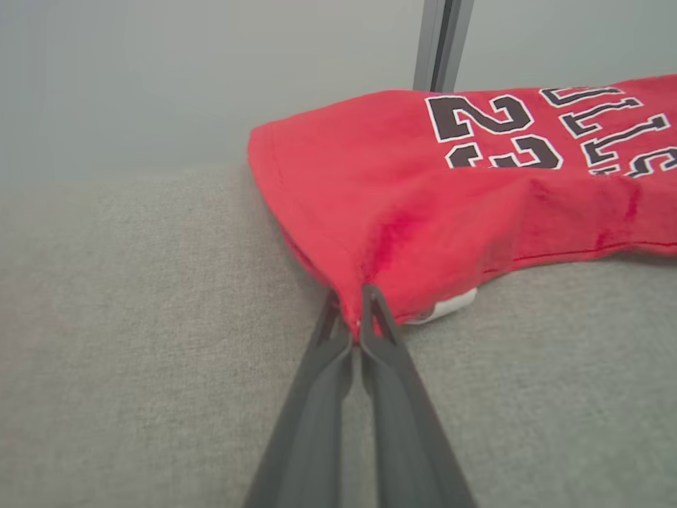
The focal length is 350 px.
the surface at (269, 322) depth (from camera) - 14.7 cm
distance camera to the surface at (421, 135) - 22.8 cm
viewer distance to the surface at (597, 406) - 11.5 cm
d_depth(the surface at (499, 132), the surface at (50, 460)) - 12.6 cm
